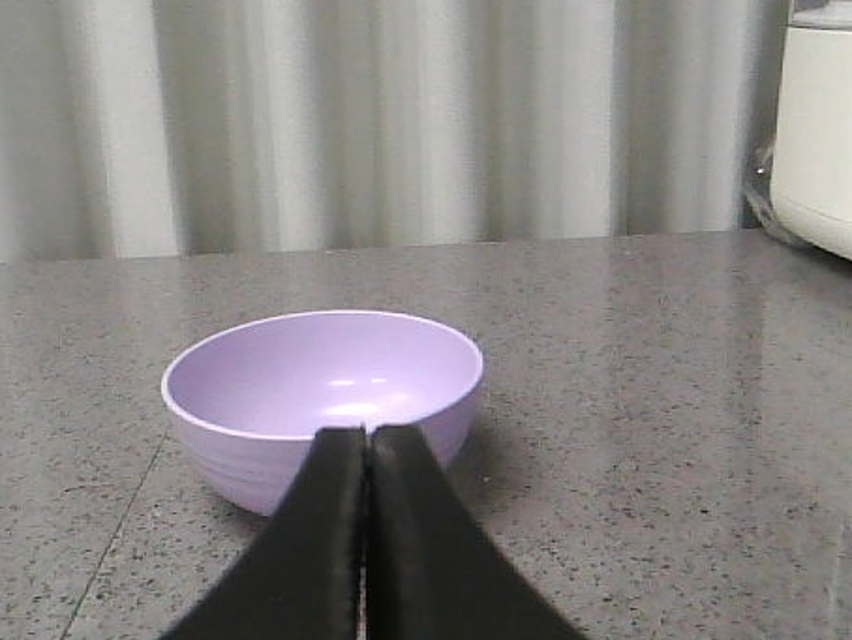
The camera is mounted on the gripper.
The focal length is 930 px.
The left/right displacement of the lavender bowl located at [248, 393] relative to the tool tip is 5.4 centimeters to the left.
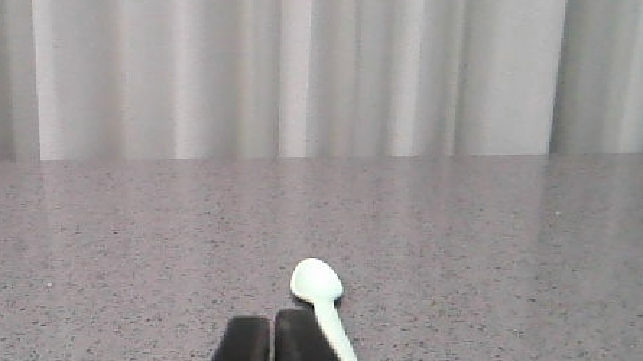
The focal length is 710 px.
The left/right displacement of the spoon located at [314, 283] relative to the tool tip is 3.3 centimeters to the right.
